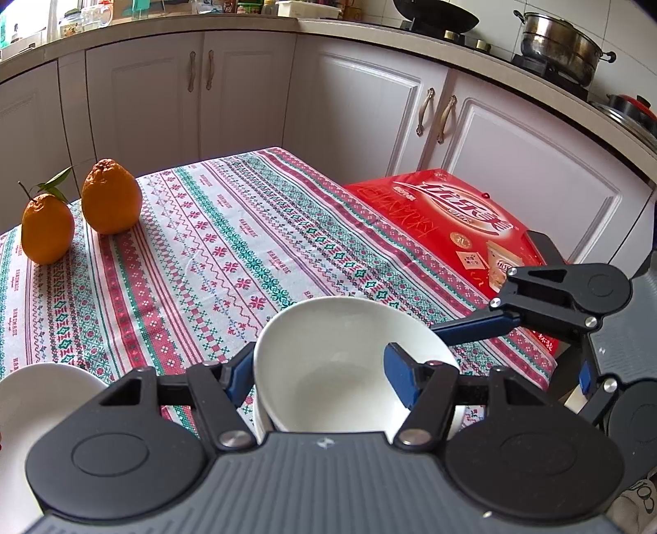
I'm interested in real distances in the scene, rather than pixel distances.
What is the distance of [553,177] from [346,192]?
0.52 meters

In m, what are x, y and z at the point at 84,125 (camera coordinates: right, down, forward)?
(-0.712, -0.447, 0.610)

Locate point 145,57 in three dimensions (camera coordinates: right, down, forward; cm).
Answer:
(-53.2, -64.5, 61.1)

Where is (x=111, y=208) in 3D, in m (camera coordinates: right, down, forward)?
(-0.246, -0.078, 0.283)

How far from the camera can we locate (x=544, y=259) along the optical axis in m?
0.46

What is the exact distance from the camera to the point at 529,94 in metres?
0.46

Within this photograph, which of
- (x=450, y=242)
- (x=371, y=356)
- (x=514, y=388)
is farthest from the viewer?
(x=450, y=242)

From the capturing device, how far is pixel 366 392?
0.551 ft

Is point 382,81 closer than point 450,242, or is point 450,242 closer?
point 450,242

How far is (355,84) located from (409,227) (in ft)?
2.17

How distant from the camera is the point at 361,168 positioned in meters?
0.98

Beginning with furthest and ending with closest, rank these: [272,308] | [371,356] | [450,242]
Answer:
[450,242]
[272,308]
[371,356]

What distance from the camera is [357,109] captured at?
87.5 centimetres

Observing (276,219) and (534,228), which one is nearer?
(276,219)

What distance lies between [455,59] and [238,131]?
80.8cm

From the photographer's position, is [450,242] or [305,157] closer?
[450,242]

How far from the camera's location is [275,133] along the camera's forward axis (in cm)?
116.4

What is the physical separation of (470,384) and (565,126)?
72.1 cm

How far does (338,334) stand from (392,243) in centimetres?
24.2

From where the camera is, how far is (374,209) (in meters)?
0.47

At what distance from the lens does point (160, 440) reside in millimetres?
53

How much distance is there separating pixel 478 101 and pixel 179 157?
0.96 meters

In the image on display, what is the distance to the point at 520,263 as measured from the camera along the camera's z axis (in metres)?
0.45
